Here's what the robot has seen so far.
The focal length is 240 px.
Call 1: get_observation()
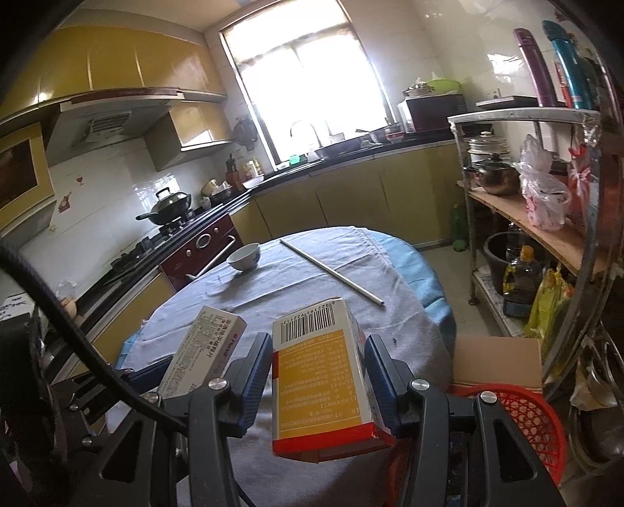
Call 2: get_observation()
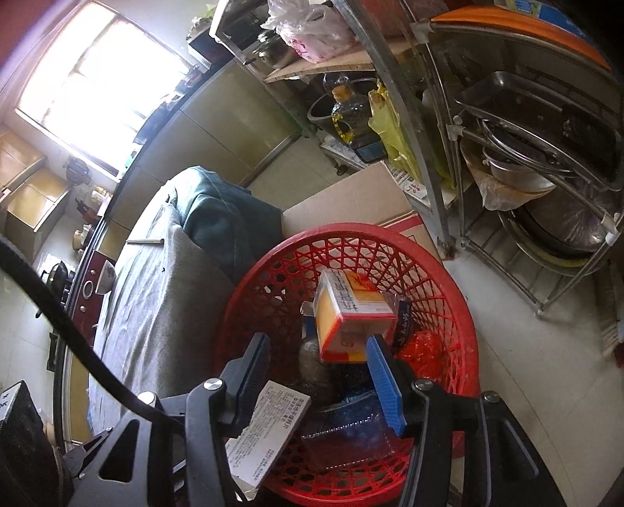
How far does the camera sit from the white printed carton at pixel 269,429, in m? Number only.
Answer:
0.17
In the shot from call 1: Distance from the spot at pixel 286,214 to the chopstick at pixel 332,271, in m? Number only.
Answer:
1.18
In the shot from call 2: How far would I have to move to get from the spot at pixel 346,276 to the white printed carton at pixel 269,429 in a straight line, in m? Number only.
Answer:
0.16
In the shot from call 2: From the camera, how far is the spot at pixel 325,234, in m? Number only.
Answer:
0.21
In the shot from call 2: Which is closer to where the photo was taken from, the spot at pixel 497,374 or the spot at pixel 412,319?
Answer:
spot at pixel 412,319
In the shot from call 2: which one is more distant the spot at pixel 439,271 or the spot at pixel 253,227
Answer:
spot at pixel 253,227
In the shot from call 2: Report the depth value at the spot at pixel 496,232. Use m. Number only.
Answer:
0.54
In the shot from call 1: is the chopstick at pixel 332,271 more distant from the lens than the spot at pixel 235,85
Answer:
Nope.
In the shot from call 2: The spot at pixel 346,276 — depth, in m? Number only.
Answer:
0.22
